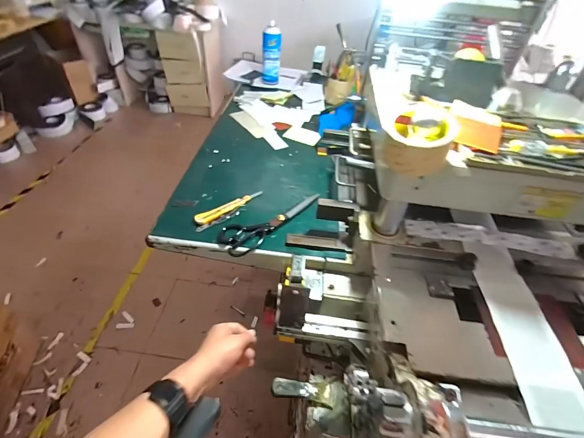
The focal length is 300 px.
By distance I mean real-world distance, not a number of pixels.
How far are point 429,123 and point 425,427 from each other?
1.168 feet

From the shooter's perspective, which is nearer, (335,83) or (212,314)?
(335,83)

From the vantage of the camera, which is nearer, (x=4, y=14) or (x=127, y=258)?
(x=127, y=258)

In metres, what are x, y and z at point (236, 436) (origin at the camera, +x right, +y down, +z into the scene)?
(-0.206, 0.812, 1.137)

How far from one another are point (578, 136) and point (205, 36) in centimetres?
244.8

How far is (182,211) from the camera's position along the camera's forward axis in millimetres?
646

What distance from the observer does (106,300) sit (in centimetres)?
153.7

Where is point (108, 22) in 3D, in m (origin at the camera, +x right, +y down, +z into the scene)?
(-1.300, -1.389, 2.150)

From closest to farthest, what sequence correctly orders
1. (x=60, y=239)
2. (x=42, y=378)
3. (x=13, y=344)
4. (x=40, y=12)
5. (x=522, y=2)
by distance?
(x=522, y=2)
(x=13, y=344)
(x=42, y=378)
(x=60, y=239)
(x=40, y=12)

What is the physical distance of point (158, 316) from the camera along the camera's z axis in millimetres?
1437

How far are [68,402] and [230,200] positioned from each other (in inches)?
44.94

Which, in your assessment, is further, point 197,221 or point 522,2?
point 522,2

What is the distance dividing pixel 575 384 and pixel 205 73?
2682mm

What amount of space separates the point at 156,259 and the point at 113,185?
2.574 feet

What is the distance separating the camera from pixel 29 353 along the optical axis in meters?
1.223

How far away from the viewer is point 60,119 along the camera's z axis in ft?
7.558

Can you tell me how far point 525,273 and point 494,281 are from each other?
63 mm

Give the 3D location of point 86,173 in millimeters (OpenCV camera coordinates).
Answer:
(-1396, -307, 2065)

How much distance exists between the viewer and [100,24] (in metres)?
2.214

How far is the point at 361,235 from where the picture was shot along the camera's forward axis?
1.790 ft

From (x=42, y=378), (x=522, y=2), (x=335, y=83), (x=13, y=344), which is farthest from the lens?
(x=42, y=378)

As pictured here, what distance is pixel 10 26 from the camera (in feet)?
6.105

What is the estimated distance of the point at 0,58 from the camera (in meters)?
2.020
